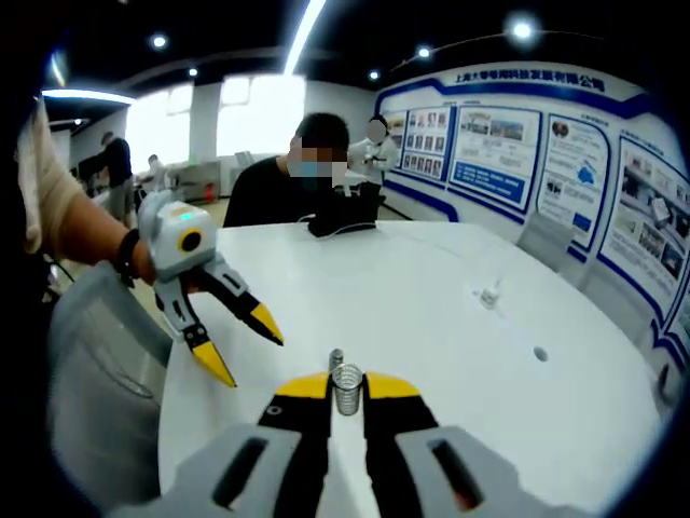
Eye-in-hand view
What distance is pixel 187,163 from the camera at, in centimetres? Tell me briefly.
Maybe 332 cm.
From where this photo was taken, how far away is pixel 278,82, in centimetres? Tell me briefly.
It's about 321 cm away.
Which is closest to the camera between pixel 289,97 and pixel 259,303? Tell me briefly.
Pixel 259,303 sits closer.
Can you tell me whether pixel 494,423 or pixel 472,155 is closer to the camera? Tell me briefly.
pixel 494,423
So how far away from us is pixel 160,294 in this picture, in centimetres? Tell me briefly.
Maybe 17 cm.
